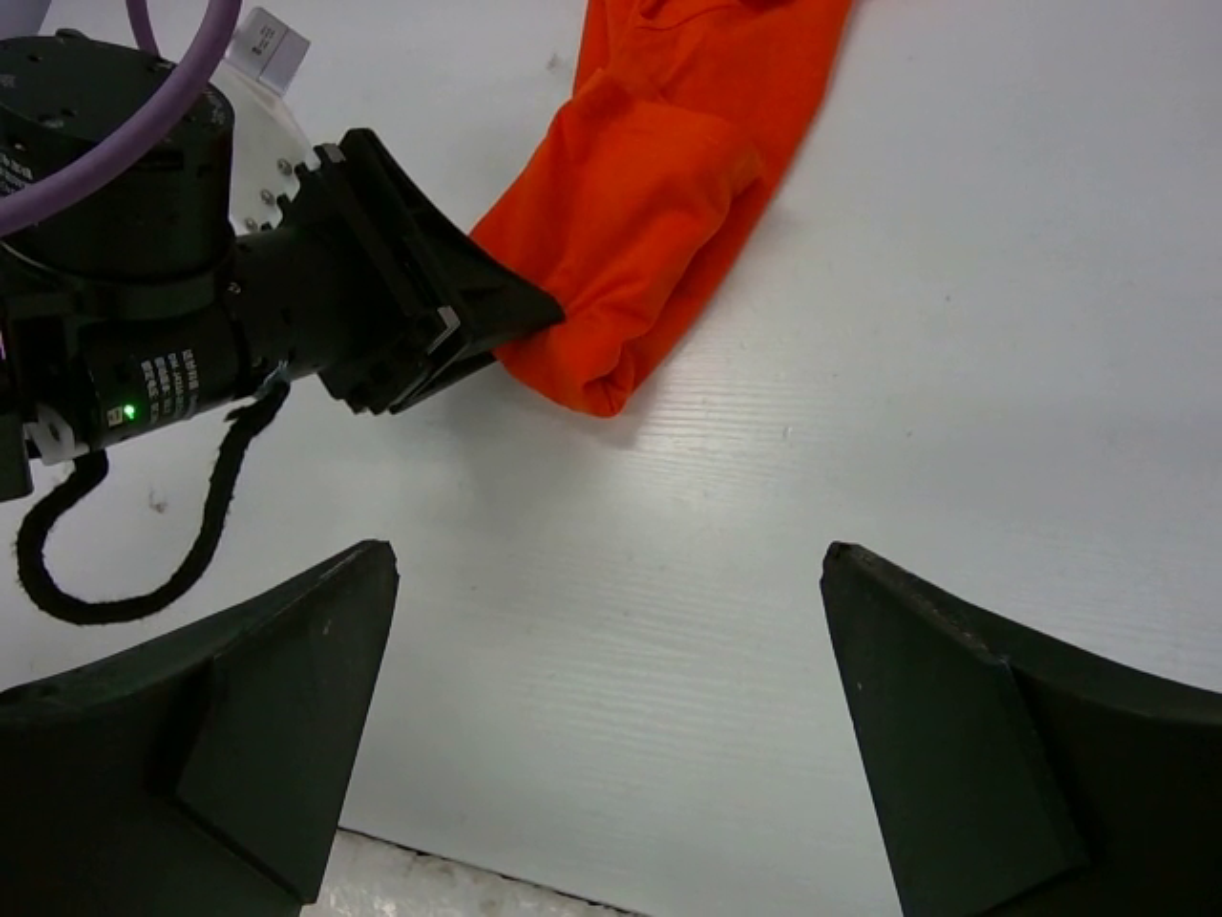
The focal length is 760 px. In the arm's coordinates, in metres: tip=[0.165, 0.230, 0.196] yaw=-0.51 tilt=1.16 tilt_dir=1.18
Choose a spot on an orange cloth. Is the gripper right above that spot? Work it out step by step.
Orange cloth: pixel (634, 209)
Where the gripper would land: (731, 627)
Gap right in the image ≈ -0.029 m
Gap up in the image ≈ 0.190 m
Image right, in the arm's axes = (cos(yaw), sin(yaw)) = (cos(-0.51), sin(-0.51)) = (0.873, -0.488)
Image up, in the arm's axes = (-sin(yaw), cos(yaw)) = (0.488, 0.873)
Move = gap right · image right + gap up · image up = -0.029 · (0.873, -0.488) + 0.190 · (0.488, 0.873) = (0.067, 0.180) m
New position = tip + move = (0.165, 0.230) + (0.067, 0.180) = (0.232, 0.410) m
Distance to move = √(0.067² + 0.180²) = 0.192 m
Lined up (within 0.02 m)? 0.192 ≥ 0.02, so no
